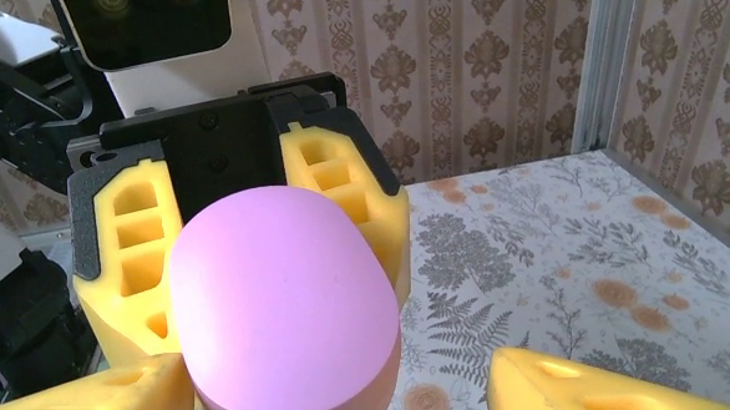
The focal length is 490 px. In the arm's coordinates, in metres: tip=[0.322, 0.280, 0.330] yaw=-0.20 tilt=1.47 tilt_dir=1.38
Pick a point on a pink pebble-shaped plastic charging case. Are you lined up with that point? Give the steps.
Pink pebble-shaped plastic charging case: pixel (288, 315)
Where the gripper would land, going straight down: (341, 373)
Error right in the picture ≈ -0.008 m
Error up in the picture ≈ 0.000 m
Picture right, in the arm's axes = (cos(yaw), sin(yaw)) = (cos(-0.20), sin(-0.20)) = (0.980, -0.199)
Picture up, in the arm's axes = (-sin(yaw), cos(yaw)) = (0.199, 0.980)
Move = error right * picture right + error up * picture up = -0.008 * (0.980, -0.199) + 0.000 * (0.199, 0.980) = (-0.008, 0.002) m
New position = tip + move = (0.322, 0.280) + (-0.008, 0.002) = (0.314, 0.282) m
Distance to move = sqrt((-0.008)^2 + 0.002^2) = 0.008 m
Lined up (within 0.02 m)? 0.008 < 0.02, so yes
